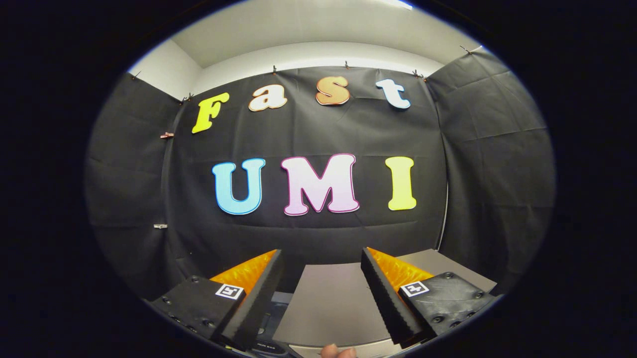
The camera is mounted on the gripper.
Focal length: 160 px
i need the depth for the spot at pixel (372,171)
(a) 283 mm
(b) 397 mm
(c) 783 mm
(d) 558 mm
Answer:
(c) 783 mm
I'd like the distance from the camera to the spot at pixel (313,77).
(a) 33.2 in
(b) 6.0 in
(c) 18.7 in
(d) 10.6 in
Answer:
(a) 33.2 in
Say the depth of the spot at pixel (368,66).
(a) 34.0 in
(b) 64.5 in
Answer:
(a) 34.0 in
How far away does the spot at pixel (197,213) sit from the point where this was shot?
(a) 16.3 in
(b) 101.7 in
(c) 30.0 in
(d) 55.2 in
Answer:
(c) 30.0 in
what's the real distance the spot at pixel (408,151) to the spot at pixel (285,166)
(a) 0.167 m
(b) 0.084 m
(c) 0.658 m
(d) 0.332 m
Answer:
(c) 0.658 m
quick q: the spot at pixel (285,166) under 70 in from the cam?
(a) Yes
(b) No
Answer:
(a) Yes
